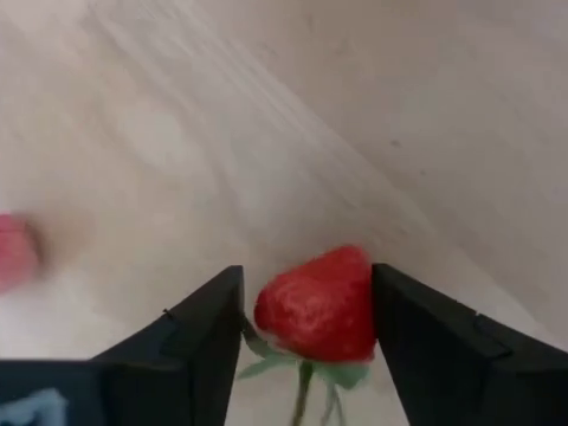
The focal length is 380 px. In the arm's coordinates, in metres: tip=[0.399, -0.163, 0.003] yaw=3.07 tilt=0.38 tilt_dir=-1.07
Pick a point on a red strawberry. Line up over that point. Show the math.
Red strawberry: at (316, 310)
Where the gripper would land: (306, 280)
Error right in the image ~ 0.004 m
Error up in the image ~ -0.004 m
Image right, in the arm's axes = (cos(yaw), sin(yaw)) = (cos(3.07), sin(3.07)) = (-0.997, 0.072)
Image up, in the arm's axes = (-sin(yaw), cos(yaw)) = (-0.072, -0.997)
Move = error right * image right + error up * image up = 0.004 * (-0.997, 0.072) + (-0.004) * (-0.072, -0.997) = (-0.004, 0.004) m
New position = tip + move = (0.399, -0.163) + (-0.004, 0.004) = (0.395, -0.159) m
Distance to move = sqrt((-0.004)**2 + 0.004**2) = 0.006 m
Lined up before moving (within 0.02 m)? 0.006 < 0.02, so yes
